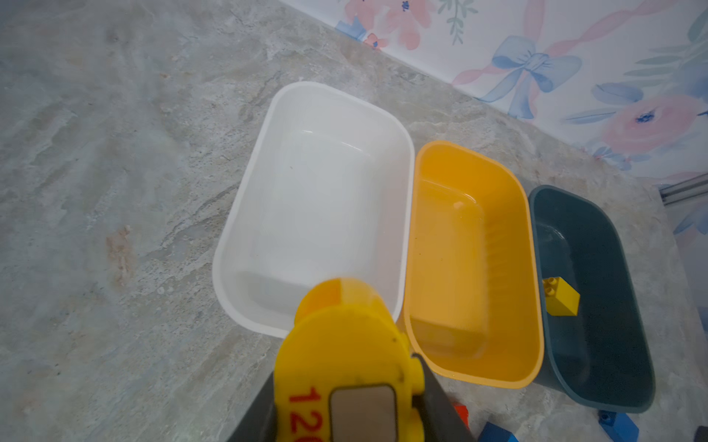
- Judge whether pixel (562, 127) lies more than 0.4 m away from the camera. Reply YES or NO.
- YES.
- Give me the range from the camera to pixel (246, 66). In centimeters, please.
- Around 33.4 cm.
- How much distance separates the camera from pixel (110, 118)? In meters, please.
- Around 0.262 m.
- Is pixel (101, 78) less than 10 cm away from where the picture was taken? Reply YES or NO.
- NO.
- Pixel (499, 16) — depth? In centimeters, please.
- Around 37.8 cm.
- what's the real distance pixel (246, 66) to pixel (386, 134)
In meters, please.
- Around 0.209 m.
